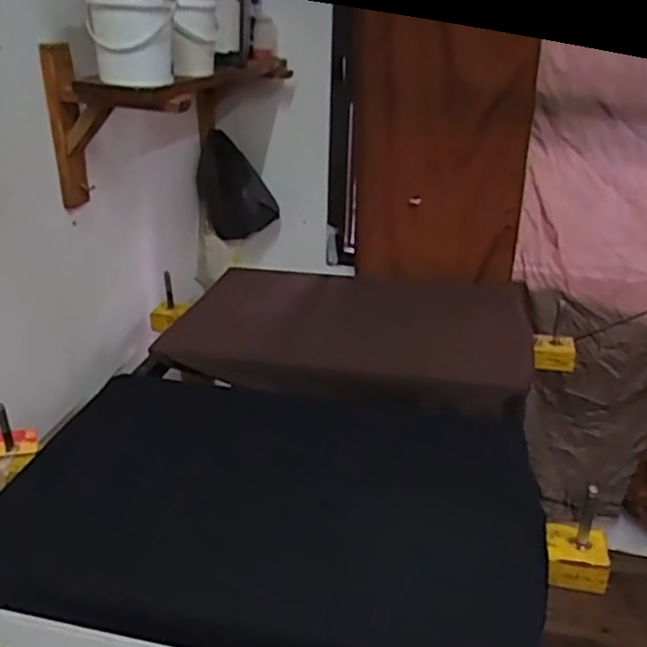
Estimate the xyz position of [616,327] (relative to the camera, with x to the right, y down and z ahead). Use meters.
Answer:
(0.654, 0.009, 1.503)

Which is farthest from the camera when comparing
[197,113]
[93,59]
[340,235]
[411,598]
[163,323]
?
[340,235]

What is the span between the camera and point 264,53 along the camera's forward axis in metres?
1.416

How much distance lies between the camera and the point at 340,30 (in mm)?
1334

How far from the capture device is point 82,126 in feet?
3.413

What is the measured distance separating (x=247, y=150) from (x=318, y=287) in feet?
1.338

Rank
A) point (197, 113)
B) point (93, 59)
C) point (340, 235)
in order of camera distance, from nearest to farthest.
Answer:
point (93, 59) < point (197, 113) < point (340, 235)

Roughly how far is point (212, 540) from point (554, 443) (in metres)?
1.105

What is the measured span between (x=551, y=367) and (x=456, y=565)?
18.35 inches

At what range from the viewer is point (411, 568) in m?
0.873

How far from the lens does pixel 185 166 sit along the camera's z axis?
1.466m

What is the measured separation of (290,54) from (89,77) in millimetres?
578

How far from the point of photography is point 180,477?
3.082ft

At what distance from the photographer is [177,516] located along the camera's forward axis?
0.942 meters

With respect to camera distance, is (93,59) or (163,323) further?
(163,323)

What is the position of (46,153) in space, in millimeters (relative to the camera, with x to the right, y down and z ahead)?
(-435, -267, 1053)

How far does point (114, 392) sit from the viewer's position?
94.6 cm

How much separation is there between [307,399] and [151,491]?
0.275 m

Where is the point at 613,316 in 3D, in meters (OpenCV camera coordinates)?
(0.691, -0.016, 1.604)

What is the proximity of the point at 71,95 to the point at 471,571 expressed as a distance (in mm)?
873

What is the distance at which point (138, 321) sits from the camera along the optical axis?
1.271m

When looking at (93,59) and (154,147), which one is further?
(154,147)

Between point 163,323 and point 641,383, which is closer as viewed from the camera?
point 163,323
